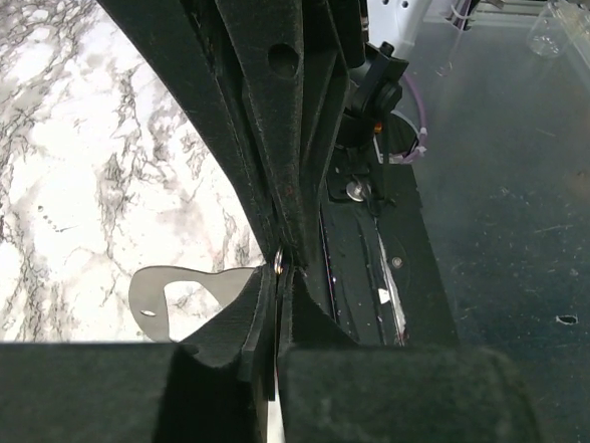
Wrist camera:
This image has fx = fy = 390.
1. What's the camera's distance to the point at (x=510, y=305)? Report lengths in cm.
42.8 cm
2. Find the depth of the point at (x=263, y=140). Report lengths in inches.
4.6 in
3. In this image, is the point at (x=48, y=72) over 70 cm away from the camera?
No
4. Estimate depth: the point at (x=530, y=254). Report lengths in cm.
46.5 cm
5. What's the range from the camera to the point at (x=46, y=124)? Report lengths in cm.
47.2 cm
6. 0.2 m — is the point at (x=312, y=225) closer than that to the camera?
Yes
